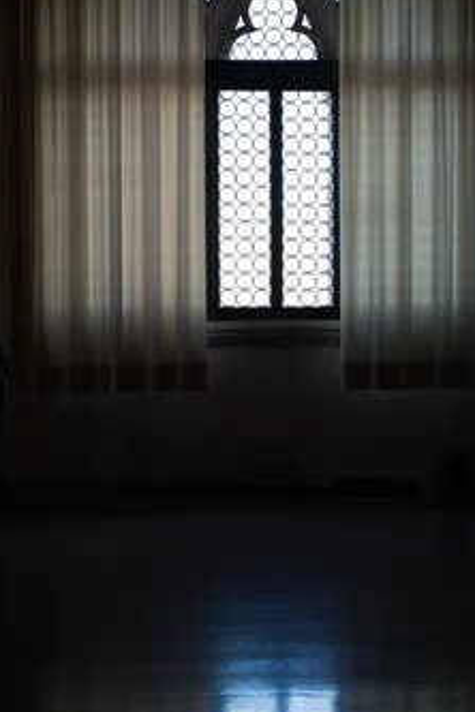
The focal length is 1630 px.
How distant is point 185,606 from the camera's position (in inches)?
278

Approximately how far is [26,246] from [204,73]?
2.00 metres

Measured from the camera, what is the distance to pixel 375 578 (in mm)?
7998

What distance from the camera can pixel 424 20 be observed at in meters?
13.0

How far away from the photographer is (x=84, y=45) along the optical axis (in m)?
12.9

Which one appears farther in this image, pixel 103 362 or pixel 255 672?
pixel 103 362

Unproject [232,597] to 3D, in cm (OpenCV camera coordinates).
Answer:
(-2, 109, 732)

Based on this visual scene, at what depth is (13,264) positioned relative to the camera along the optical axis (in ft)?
42.3

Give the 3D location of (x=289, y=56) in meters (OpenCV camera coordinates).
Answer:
(0.44, -2.50, 13.57)

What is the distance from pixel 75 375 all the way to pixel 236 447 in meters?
1.42

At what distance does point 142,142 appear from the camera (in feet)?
42.5

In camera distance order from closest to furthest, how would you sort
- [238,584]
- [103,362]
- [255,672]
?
1. [255,672]
2. [238,584]
3. [103,362]

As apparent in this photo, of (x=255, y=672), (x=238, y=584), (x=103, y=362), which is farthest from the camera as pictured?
(x=103, y=362)

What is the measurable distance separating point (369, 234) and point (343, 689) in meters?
7.99

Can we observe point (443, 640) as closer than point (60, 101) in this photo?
Yes

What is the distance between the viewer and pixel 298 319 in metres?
13.5

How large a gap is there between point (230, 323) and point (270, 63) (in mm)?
2203

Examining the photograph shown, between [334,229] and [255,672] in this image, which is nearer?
[255,672]

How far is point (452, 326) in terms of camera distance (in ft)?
42.4

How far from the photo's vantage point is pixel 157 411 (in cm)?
1303

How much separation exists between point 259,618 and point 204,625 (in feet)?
0.89

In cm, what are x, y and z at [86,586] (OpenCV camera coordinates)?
(-72, 110, 773)

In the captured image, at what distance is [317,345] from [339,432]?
74 centimetres
